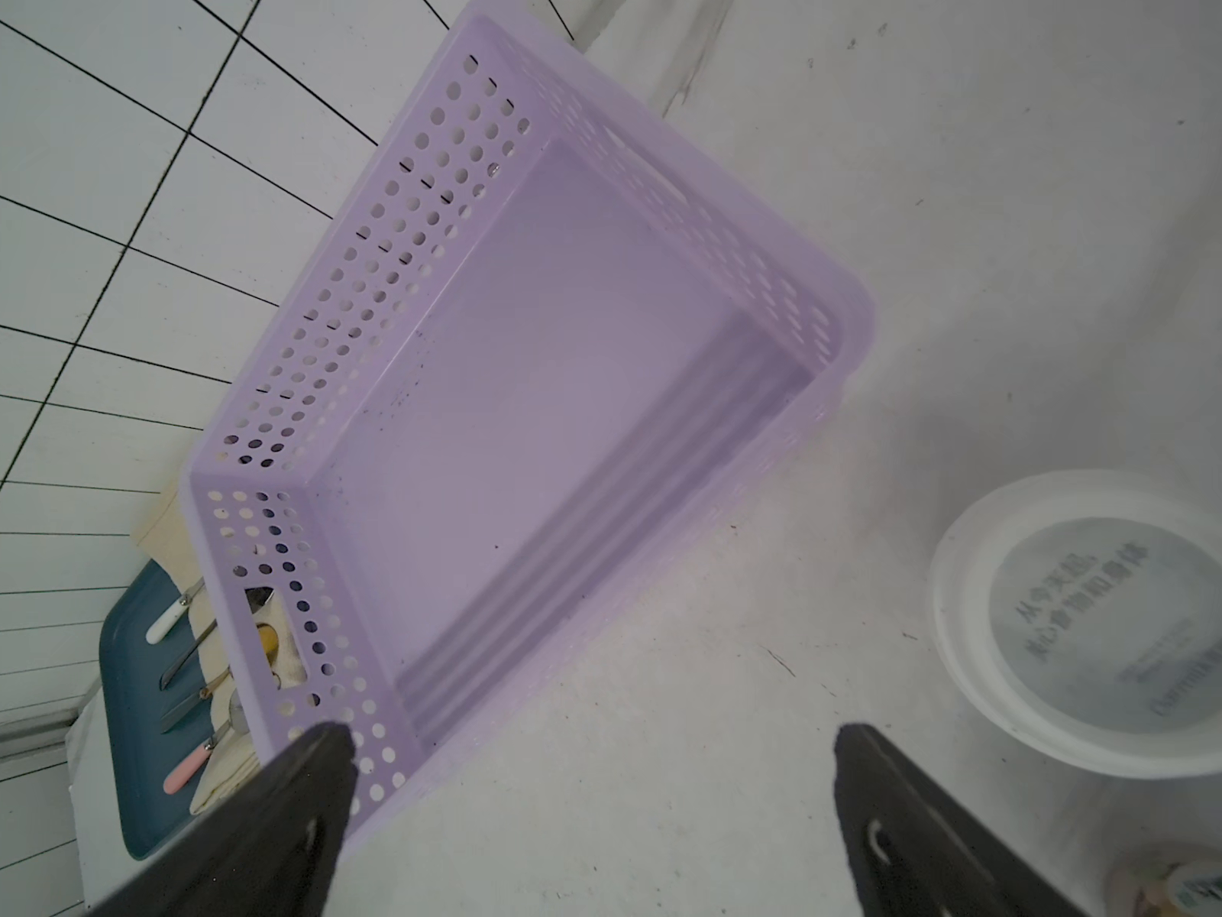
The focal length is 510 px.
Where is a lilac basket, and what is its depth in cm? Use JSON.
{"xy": [559, 338], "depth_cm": 30.7}
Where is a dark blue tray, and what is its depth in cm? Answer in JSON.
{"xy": [131, 663], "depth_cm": 52.2}
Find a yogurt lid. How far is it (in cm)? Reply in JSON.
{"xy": [1124, 622], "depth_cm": 13.1}
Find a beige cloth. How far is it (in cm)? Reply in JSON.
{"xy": [162, 533], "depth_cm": 46.1}
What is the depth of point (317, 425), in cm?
38.6
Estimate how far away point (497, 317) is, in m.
0.333
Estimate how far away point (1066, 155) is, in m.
0.200
